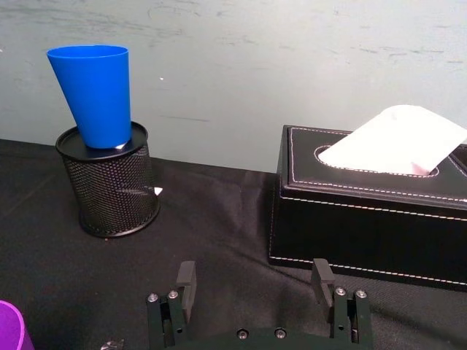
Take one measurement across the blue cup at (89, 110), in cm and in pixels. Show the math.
True size ≈ 9.3 cm
Edge pixels: (87, 46), (91, 146)
Size in pixels = √((91 - 87)² + (146 - 46)²) = 100 px
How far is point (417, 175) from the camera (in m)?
0.257
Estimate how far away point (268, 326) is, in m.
0.231
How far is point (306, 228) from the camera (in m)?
0.251
